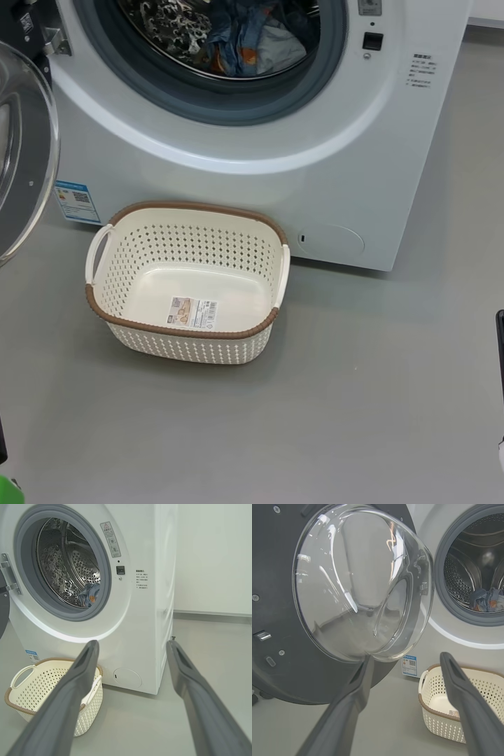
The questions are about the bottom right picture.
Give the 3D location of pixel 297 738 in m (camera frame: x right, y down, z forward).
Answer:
(-0.236, 0.317, 0.515)

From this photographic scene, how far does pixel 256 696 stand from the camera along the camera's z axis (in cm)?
64.0

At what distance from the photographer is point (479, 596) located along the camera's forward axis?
56.8 cm

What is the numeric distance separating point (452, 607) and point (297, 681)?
470 mm

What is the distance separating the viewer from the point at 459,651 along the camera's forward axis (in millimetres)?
570

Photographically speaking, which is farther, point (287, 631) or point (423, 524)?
point (423, 524)

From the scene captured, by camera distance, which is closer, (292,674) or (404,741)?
(292,674)

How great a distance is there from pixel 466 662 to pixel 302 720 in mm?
582

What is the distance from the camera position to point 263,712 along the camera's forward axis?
0.583m

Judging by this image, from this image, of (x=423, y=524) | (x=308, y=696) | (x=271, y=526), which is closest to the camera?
(x=271, y=526)

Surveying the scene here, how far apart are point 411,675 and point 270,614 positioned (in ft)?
1.798

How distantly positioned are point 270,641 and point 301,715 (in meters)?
0.446

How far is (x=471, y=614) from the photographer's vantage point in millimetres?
517

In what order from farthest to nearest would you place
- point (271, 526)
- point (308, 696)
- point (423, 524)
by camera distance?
1. point (423, 524)
2. point (308, 696)
3. point (271, 526)

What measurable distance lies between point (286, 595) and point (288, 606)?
14 mm

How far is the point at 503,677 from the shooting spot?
524 millimetres

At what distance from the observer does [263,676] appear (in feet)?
0.782

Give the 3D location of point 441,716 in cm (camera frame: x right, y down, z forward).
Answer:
(17.1, 23.5, 42.9)

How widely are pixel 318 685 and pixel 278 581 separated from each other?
165 millimetres

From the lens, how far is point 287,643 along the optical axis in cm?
24.5

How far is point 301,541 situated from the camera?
0.745 ft

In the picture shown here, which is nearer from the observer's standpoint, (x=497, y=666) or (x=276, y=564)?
(x=276, y=564)

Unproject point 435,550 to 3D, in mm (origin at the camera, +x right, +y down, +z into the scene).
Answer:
(161, -223, 469)
